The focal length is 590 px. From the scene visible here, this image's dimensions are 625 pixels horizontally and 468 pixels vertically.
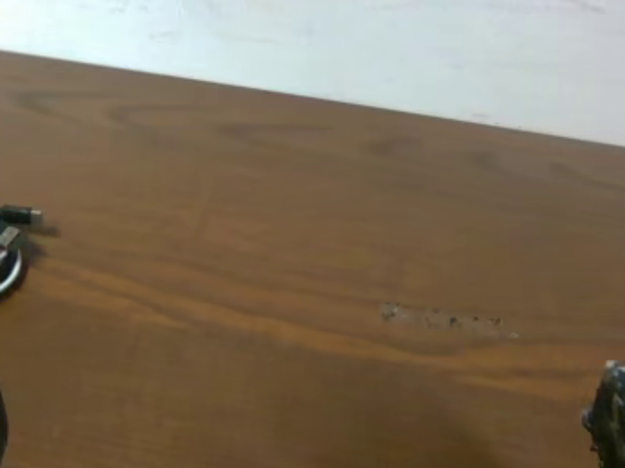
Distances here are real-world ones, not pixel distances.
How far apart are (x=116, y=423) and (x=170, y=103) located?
35.7 cm

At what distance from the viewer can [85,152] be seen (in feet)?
1.498

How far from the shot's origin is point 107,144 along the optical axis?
471 mm

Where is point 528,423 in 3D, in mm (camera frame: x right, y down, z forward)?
(106, 94, 294)

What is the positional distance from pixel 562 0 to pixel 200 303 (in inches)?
16.74

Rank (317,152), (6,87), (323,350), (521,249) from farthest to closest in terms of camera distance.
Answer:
1. (6,87)
2. (317,152)
3. (521,249)
4. (323,350)

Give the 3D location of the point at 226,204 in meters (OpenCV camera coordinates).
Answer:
(-0.063, -0.022, 0.420)

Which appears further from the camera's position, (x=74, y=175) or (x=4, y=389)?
(x=74, y=175)

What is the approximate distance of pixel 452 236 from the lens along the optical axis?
1.382 feet

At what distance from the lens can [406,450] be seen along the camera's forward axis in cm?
27.3

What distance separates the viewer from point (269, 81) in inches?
23.26

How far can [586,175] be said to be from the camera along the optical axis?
52.5cm

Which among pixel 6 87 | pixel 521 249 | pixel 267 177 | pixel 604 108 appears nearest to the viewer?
pixel 521 249

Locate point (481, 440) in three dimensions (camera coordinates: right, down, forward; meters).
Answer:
(0.080, 0.098, 0.283)

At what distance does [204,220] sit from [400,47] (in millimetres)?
282

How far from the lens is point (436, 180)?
486 millimetres

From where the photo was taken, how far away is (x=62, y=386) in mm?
277

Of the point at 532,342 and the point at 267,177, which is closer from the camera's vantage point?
the point at 532,342

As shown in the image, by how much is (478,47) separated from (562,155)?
0.129 metres

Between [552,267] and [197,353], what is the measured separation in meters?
0.247

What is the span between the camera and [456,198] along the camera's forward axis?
465mm

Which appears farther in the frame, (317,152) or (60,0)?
(60,0)

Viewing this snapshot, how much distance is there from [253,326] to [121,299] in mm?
77
